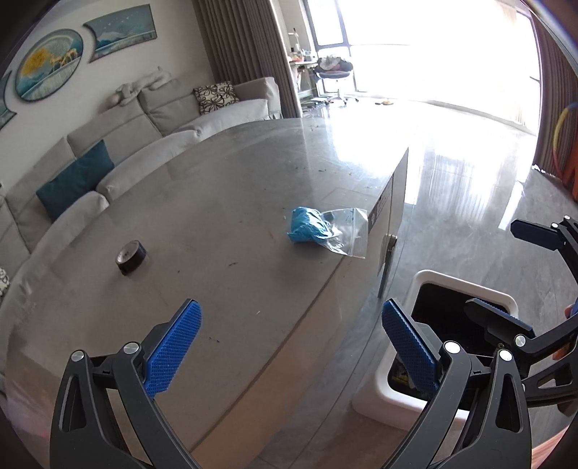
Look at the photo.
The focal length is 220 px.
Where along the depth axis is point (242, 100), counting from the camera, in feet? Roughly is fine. 6 ft
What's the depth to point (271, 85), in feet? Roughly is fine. 5 ft
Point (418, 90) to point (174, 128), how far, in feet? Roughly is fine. 11 ft
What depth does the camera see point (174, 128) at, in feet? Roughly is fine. 5 ft
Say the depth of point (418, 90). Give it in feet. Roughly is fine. 8 ft
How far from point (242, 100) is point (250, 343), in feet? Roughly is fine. 7 ft
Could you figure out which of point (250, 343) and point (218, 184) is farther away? Point (218, 184)
